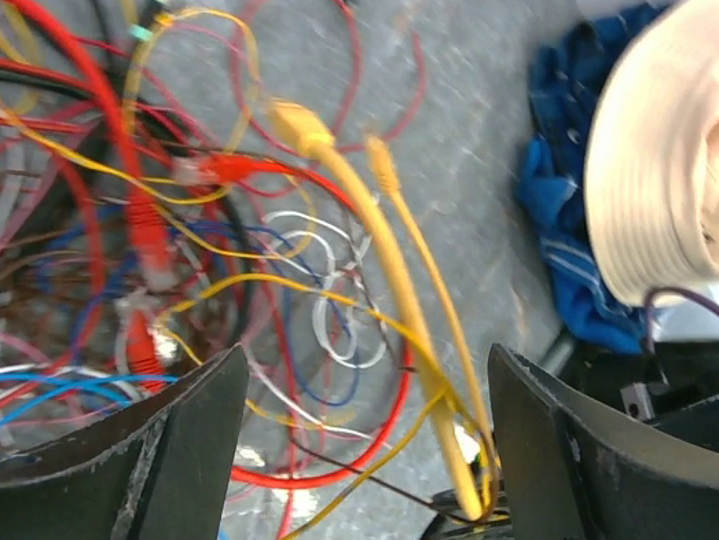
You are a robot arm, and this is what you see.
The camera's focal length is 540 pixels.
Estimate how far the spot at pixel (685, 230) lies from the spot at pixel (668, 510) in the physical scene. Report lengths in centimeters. 40.4 cm
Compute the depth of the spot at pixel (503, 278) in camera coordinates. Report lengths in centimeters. 41.9 cm
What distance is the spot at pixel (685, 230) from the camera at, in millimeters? 395 mm
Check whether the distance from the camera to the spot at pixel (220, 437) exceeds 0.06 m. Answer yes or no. Yes
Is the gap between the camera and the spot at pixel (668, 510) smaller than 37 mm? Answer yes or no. No
